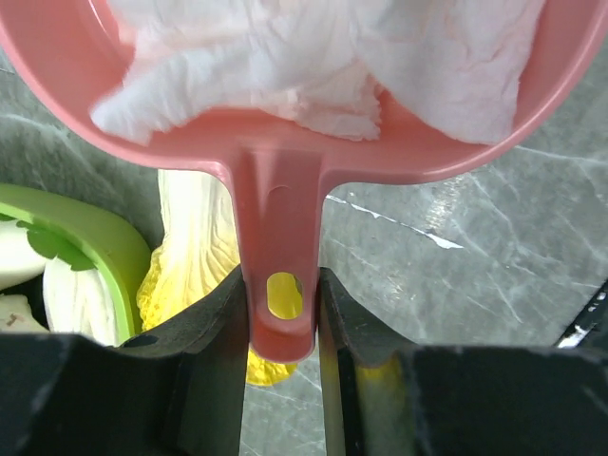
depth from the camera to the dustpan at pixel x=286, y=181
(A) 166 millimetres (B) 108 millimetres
B
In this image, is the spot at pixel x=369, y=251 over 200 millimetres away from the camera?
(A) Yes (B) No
A
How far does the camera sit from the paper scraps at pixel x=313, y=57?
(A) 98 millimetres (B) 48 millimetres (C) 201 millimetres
A
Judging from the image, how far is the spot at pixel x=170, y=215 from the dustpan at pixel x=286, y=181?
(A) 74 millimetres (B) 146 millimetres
B
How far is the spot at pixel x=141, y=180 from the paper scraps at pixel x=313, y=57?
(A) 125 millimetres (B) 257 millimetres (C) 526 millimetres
B
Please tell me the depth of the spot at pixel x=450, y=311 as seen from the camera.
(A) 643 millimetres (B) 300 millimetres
B
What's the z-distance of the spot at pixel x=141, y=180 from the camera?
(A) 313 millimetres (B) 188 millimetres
A
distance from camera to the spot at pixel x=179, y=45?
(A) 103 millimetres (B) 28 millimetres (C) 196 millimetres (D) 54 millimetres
A
